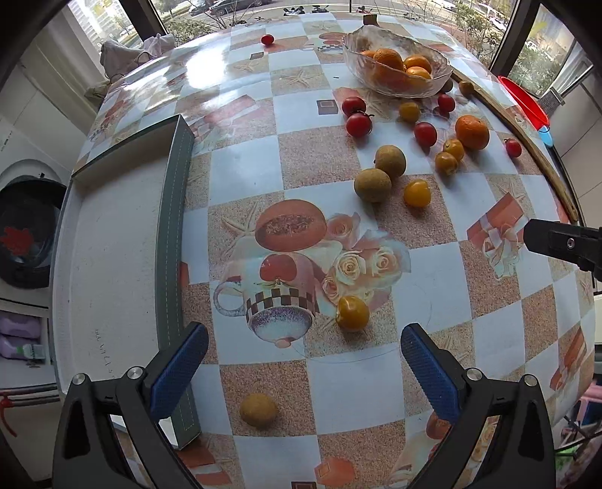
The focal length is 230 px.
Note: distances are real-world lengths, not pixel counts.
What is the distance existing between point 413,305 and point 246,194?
0.511 ft

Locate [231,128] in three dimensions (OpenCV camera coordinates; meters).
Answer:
(-0.073, -0.132, 0.204)

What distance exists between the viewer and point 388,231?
165 millimetres

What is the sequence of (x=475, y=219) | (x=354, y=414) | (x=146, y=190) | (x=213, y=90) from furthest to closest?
1. (x=213, y=90)
2. (x=146, y=190)
3. (x=475, y=219)
4. (x=354, y=414)

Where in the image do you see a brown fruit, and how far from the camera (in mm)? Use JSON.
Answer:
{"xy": [259, 410], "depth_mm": 124}

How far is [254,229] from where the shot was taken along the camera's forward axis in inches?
6.87

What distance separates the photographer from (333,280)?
160 mm

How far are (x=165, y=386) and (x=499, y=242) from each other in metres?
0.249

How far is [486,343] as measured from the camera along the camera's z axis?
0.135m

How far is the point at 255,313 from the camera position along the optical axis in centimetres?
16.0

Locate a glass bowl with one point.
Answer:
(395, 60)

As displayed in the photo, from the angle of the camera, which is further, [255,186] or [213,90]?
[213,90]

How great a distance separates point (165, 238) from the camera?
0.506 feet

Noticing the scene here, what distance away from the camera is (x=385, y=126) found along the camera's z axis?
18.9cm

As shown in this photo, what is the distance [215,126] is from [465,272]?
276 millimetres

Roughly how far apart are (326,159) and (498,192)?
0.579ft

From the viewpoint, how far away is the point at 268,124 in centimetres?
20.0

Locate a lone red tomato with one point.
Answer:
[267, 39]

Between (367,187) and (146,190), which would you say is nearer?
(367,187)

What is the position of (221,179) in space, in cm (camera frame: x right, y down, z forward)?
(-7.3, -6.9, 18.9)
